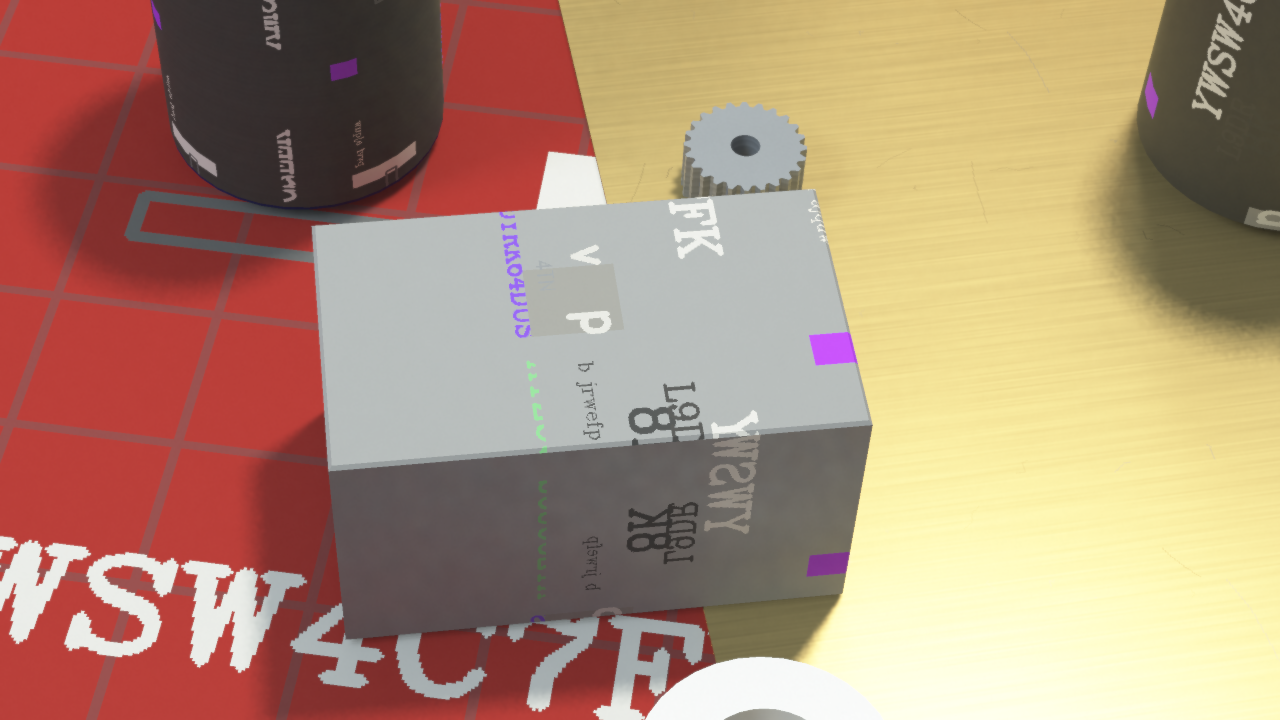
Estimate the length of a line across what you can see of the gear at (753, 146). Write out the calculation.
Actual size ~ 3.2 cm
Endpoints: (683, 152), (803, 143)
Apparent size = sqrt((803 - 683)**2 + (152 - 143)**2) = 120 px
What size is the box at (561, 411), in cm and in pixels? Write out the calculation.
Actual size ~ 11.6 cm
Endpoints: (326, 433), (862, 383)
Apparent size = sqrt((862 - 326)**2 + (433 - 383)**2) = 538 px
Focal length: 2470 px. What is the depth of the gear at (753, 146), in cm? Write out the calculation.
Distance = focal length * actual size / apparent size = 2470 * 3.2 / 120 = 65.9 cm
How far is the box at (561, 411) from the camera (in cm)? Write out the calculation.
Distance = focal length * actual size / apparent size = 2470 * 11.6 / 538 = 53.3 cm
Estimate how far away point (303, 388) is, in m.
0.61
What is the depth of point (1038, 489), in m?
0.60
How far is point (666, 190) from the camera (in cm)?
66.1
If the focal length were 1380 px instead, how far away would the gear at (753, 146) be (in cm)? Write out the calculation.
Distance = focal length * actual size / apparent size = 1380 * 3.2 / 120 = 36.8 cm
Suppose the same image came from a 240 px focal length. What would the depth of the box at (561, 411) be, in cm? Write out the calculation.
Distance = focal length * actual size / apparent size = 240 * 11.6 / 538 = 5.2 cm
